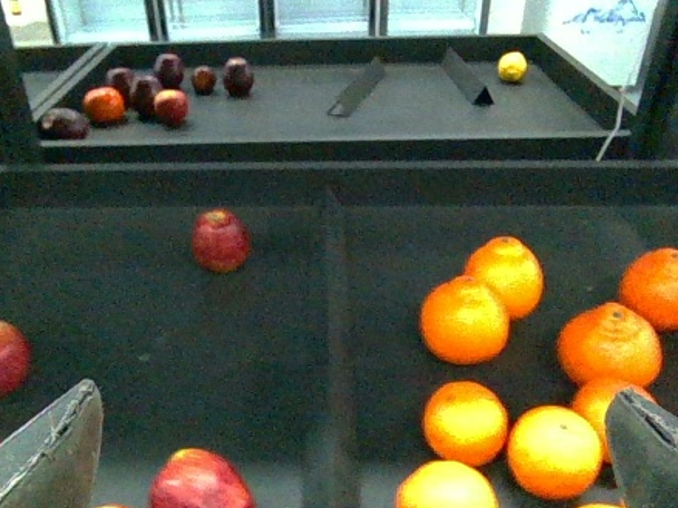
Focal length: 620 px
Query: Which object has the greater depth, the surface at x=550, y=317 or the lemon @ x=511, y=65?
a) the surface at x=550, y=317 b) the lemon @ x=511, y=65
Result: b)
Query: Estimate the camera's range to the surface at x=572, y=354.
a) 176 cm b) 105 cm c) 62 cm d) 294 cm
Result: c)
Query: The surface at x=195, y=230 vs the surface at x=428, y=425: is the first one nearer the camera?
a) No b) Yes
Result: a)
